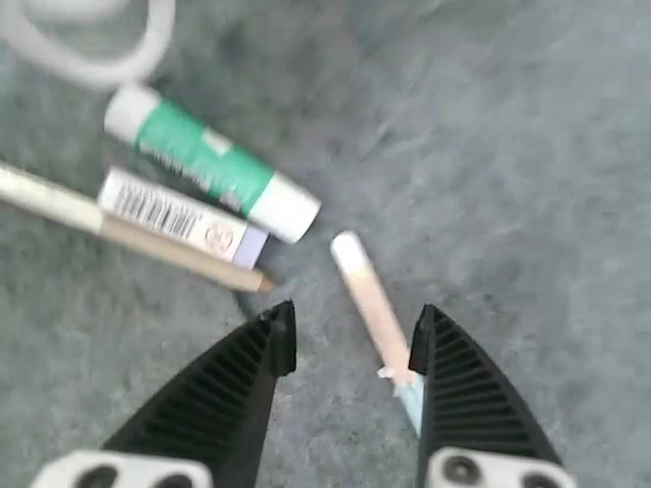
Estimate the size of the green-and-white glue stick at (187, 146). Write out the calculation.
Real size ≈ 8.2 cm
Endpoints: (112, 100), (311, 222)
Size in the image = √((311 − 112)² + (222 − 100)²) = 233 px
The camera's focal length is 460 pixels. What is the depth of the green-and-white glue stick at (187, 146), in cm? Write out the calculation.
Distance = focal length × real size / size in the image = 460 × 8.2 / 233 = 16.2 cm
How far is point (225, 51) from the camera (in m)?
0.177
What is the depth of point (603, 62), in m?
0.204
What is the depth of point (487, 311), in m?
0.212
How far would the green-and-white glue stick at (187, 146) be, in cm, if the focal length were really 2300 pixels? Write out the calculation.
Distance = focal length × real size / size in the image = 2300 × 8.2 / 233 = 80.9 cm
